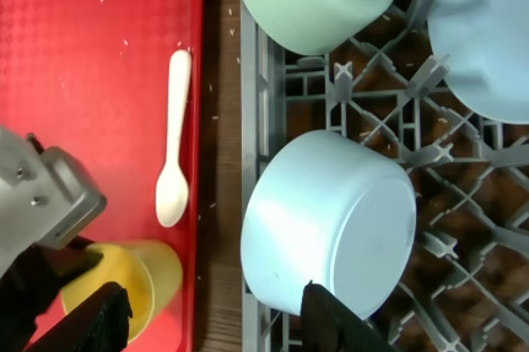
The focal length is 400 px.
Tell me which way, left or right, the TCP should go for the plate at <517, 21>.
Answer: right
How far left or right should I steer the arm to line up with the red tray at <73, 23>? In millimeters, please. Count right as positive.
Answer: -146
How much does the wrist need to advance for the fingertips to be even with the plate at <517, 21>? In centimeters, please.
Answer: 16.3
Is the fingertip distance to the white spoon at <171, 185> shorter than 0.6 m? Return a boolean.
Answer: true
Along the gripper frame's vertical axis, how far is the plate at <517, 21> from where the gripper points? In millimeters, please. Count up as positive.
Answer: 48
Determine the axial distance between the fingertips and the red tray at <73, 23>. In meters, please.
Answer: 0.355
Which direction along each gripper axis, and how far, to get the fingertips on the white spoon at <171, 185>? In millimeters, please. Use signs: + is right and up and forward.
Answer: [-38, -100, 239]
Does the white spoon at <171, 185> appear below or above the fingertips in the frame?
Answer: above
